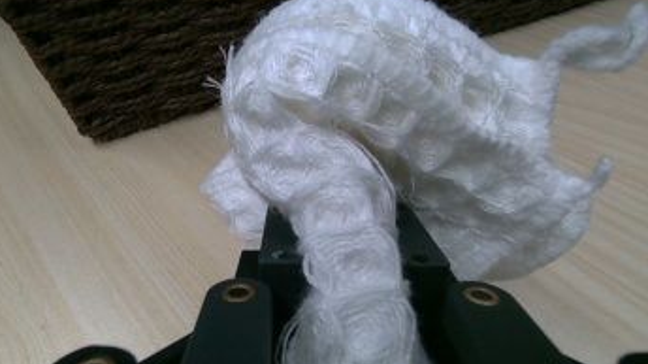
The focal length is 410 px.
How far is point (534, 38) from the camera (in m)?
0.258
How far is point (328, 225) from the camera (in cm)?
7.8
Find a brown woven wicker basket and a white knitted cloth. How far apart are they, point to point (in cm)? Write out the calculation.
Brown woven wicker basket: pixel (121, 33), depth ≈ 19.2 cm
White knitted cloth: pixel (379, 108), depth ≈ 8.0 cm
Difference in the image plane ≈ 11.5 cm
Depth difference = 19.2 − 8.0 = 11.2 cm
Total distance = √(difference in the image plane² + depth difference²) = √(11.5² + 11.2²) = 16.1 cm
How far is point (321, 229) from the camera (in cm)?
7.8
